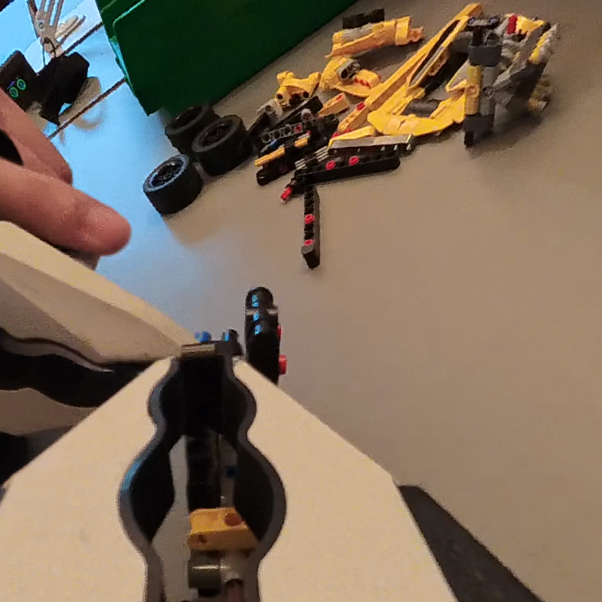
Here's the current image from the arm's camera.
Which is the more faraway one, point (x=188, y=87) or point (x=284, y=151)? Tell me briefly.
Point (x=188, y=87) is further away.
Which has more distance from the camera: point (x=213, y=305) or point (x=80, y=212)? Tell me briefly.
It's point (x=213, y=305).
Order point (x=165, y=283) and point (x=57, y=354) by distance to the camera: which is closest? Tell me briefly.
That would be point (x=57, y=354).
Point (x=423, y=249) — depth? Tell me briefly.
About 34.4 cm.
